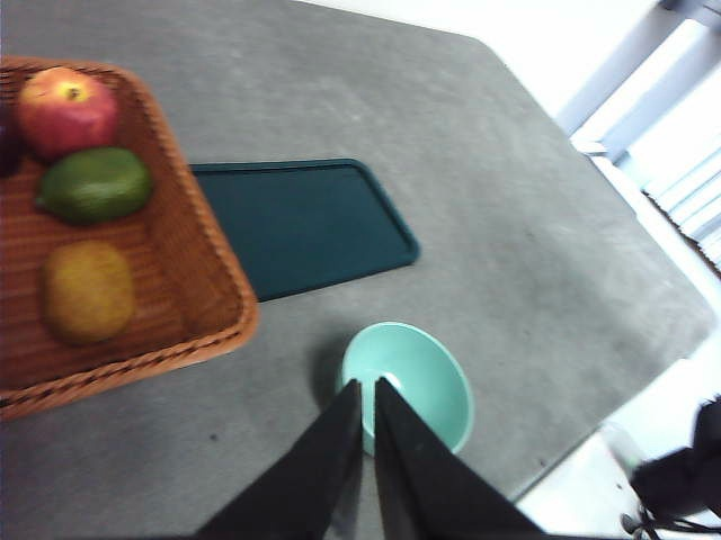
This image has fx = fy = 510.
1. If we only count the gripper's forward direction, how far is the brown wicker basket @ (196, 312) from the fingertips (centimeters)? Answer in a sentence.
Moving straight along its axis, the tool tip reaches the level of the brown wicker basket @ (196, 312) after 26 centimeters.
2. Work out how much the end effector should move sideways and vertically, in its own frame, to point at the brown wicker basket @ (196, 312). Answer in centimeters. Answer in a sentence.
To line the gripper up with the brown wicker basket @ (196, 312) in its own frame, it should move 13 centimeters to the left and 10 centimeters down.
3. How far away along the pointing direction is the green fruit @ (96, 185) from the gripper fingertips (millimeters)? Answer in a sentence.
Along the gripper's pointing direction, the green fruit @ (96, 185) lies ahead of the fingertips by 278 millimeters.
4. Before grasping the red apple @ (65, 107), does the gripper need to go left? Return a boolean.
true
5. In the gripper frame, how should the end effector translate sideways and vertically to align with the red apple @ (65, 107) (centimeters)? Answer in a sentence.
The alignment correction needed for the red apple @ (65, 107) in the tool frame is 23 centimeters to the left and 5 centimeters up.
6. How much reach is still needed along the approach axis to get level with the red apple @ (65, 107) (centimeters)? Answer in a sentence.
Along the tool axis, the red apple @ (65, 107) sits beyond the tool tip by 30 centimeters.
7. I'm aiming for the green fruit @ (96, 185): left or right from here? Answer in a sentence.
The green fruit @ (96, 185) is positioned to the gripper's left.
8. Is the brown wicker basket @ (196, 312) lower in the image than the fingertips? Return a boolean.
False.
